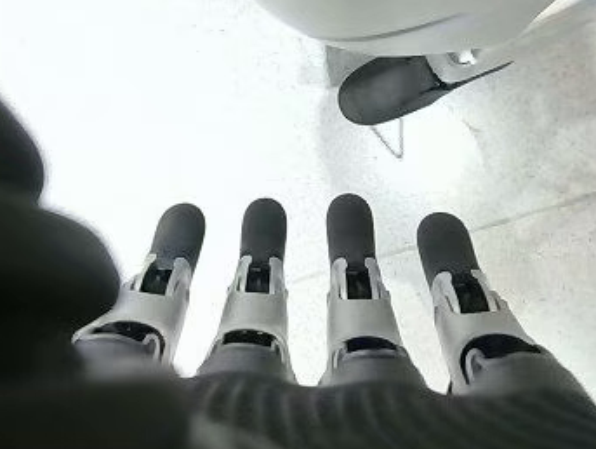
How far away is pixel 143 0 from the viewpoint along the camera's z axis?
1.916ft

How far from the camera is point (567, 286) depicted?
1.787 feet

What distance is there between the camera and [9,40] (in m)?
0.621

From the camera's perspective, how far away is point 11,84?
0.632 meters

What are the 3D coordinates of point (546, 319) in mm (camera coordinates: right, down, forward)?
(257, 99, 555)

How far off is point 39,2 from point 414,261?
0.534 metres

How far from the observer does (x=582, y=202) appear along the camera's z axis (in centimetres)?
52.9

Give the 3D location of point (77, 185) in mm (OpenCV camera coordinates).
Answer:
(-281, -50, 642)

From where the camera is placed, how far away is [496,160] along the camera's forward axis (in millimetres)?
539

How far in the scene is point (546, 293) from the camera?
550 millimetres

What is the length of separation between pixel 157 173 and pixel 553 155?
1.410 feet

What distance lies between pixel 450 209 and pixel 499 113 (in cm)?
10.5

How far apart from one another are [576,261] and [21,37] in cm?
67.6

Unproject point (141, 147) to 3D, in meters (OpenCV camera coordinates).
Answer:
(-0.189, -0.093, 0.616)

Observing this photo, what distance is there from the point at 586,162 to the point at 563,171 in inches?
0.81

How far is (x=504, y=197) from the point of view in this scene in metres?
0.543

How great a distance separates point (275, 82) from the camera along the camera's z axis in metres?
0.571
